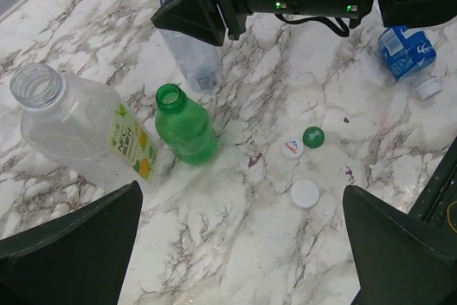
**Question:** Which image half, left or right, should the arm drop a lid in so it shares a side with the white cap at pixel [305, 192]?
**Answer:** right

**Question:** With only a small cloth at hand, which would be easier to cover completely, the white cap at pixel [305, 192] or the bottle at pixel [78, 123]?
**Answer:** the white cap

**Question:** If the image were cropped to keep only x < width / 2, would the bottle at pixel [78, 123] be cut out?
**Answer:** no

**Question:** Coming at the bottle at pixel [78, 123] from the same side as the white cap at pixel [305, 192]: is that the right or left in the camera image?
**Answer:** right

**Question:** If a sensor reports each object's distance from the lens in meters, which reading would be higher, the bottle at pixel [78, 123] or the white cap at pixel [305, 192]?
**Answer:** the white cap

